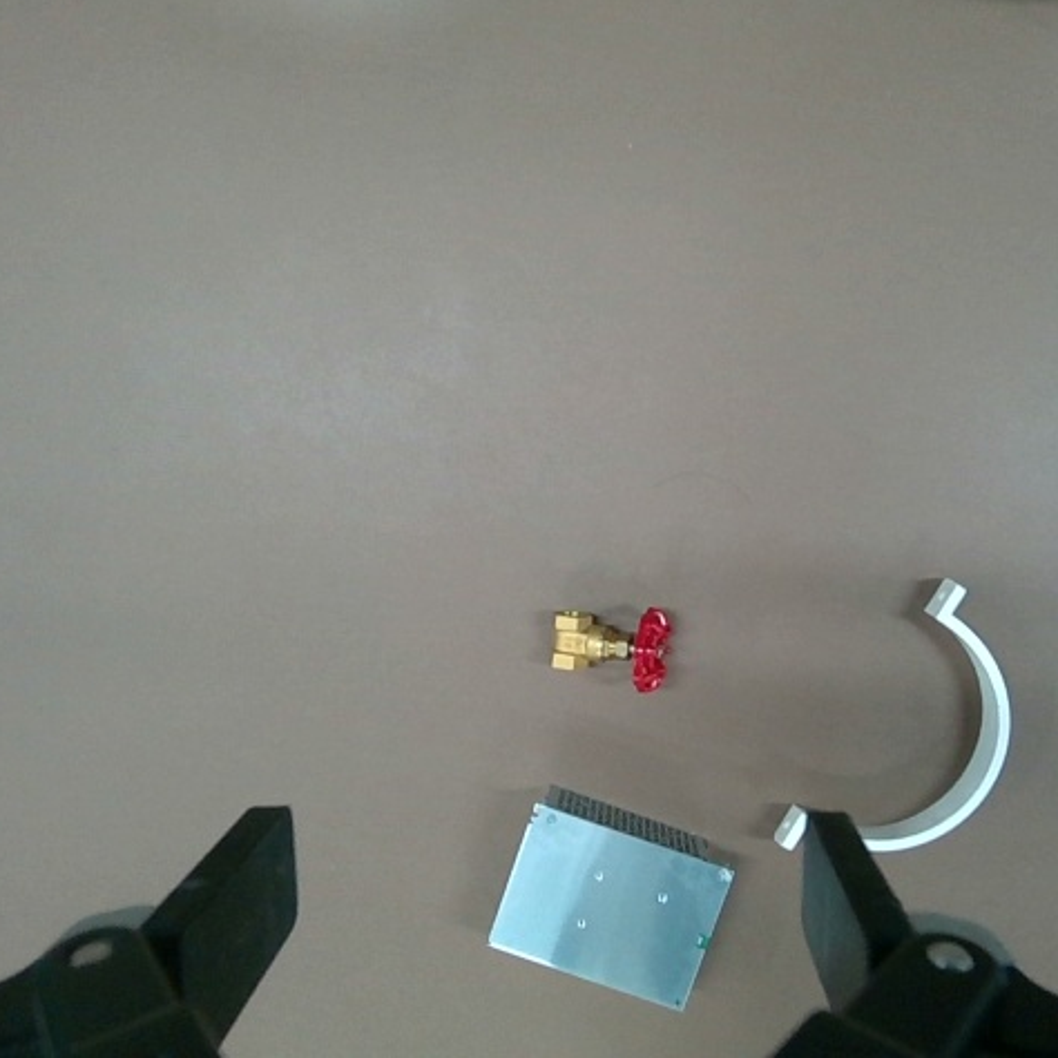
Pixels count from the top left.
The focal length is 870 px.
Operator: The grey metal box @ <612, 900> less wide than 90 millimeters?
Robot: No
